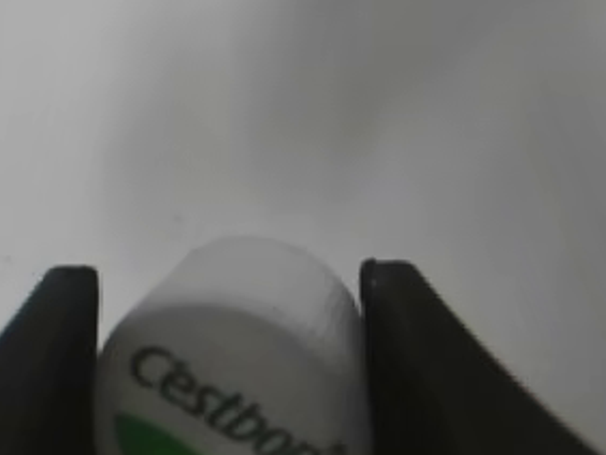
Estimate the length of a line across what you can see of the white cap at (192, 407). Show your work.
Actual span ≈ 2.7 cm
Edges: (95, 407), (366, 407)
Span in pixels = 366 - 95 = 271 px
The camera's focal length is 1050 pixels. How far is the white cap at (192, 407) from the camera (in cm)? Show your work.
Depth = focal length · actual span / span in pixels = 1050 · 2.7 / 271 = 10.5 cm
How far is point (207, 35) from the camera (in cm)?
15.4
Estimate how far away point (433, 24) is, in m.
0.152
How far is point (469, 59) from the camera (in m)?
0.152
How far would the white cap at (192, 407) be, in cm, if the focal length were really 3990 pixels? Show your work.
Depth = focal length · actual span / span in pixels = 3990 · 2.7 / 271 = 39.8 cm
